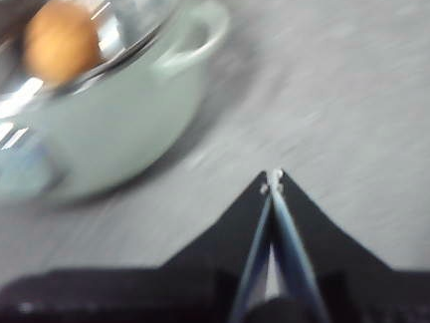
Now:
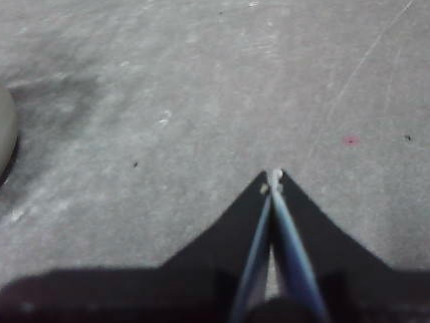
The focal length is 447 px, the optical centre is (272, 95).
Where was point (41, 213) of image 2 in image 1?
[215, 166]
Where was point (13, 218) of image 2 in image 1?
[193, 162]
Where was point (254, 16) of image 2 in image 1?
[407, 27]
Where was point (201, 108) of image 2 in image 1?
[347, 118]
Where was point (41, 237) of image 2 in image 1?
[216, 189]
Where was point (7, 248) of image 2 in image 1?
[191, 188]
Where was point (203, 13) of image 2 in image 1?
[360, 1]
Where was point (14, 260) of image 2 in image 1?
[196, 201]
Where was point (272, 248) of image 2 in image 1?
on the gripper
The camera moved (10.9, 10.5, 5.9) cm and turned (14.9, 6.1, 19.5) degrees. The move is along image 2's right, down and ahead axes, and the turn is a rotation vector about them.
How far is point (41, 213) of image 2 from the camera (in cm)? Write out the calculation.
Same point in image 1: (215, 166)
Lens distortion: small
Corrected for the turn = (215, 166) rotated by (-14.9, -6.1, -19.5) degrees = (210, 319)
Disparity in x = 210 − 41 = 169 px
Pixels from centre = 210 − 272 = -62 px
Depth = (focal length × move right − pixels from centre × move ahead) ÷ disparity = (447 × 10.9 − (-62) × 5.9) ÷ 169 = (4872.3 − (-365.8)) ÷ 169 = 5238.1 ÷ 169 = 31.0 cm
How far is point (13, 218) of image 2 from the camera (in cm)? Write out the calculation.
Same point in image 1: (193, 162)
Lens distortion: small
Corrected for the turn = (193, 162) rotated by (-14.9, -6.1, -19.5) degrees = (186, 324)
Disparity in x = 186 − 13 = 173 px
Pixels from centre = 186 − 272 = -86 px
Depth = (focal length × move right − pixels from centre × move ahead) ÷ disparity = (447 × 10.9 − (-86) × 5.9) ÷ 173 = (4872.3 − (-507.4)) ÷ 173 = 5379.7 ÷ 173 = 31.1 cm
